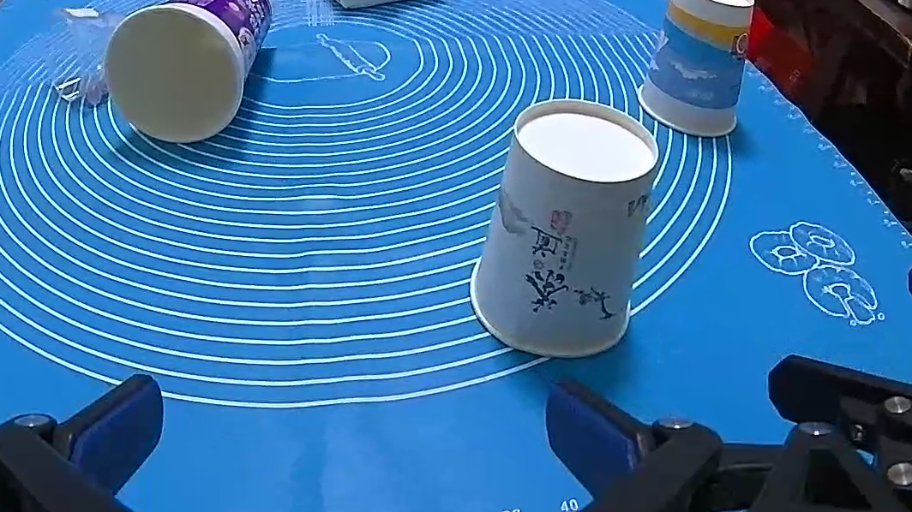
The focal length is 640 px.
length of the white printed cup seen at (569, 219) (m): 0.097
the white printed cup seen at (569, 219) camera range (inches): 7.9
